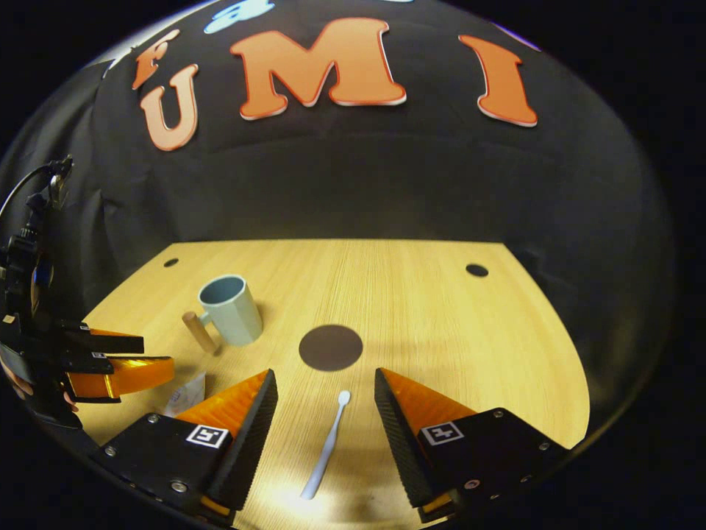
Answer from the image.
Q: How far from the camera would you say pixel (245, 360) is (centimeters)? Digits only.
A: 30.1
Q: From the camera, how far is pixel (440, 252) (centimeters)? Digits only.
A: 55.1
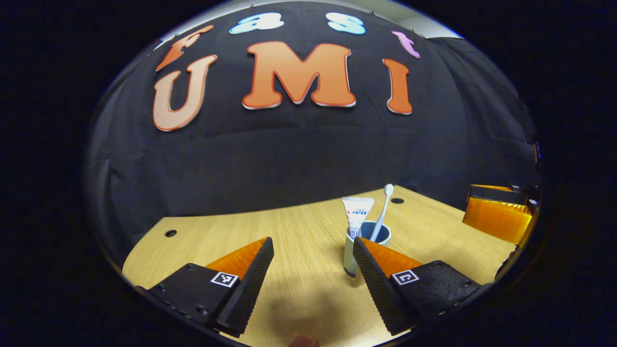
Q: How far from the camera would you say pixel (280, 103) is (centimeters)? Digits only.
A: 45.9
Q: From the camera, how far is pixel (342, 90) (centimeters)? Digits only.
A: 48.8
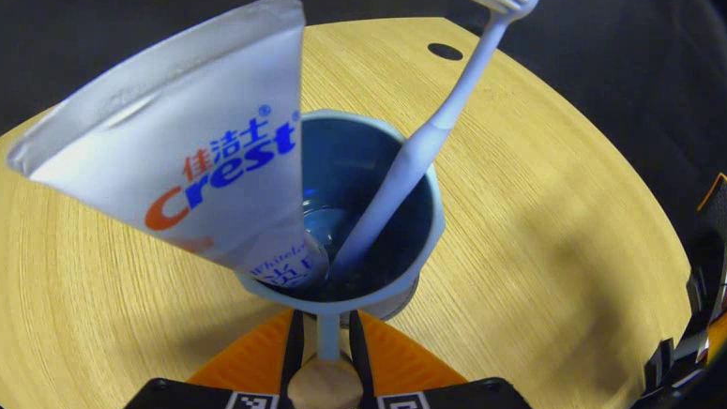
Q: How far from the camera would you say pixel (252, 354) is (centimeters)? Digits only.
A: 9.3
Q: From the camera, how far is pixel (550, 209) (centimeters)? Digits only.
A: 30.1
